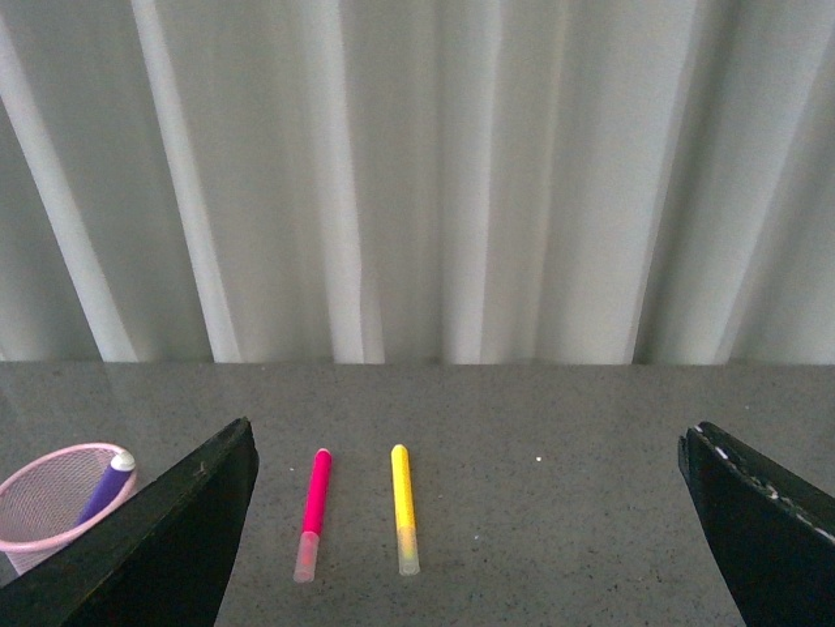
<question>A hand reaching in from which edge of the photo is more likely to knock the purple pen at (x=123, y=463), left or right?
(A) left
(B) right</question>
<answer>A</answer>
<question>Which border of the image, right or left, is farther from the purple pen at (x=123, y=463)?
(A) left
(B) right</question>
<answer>B</answer>
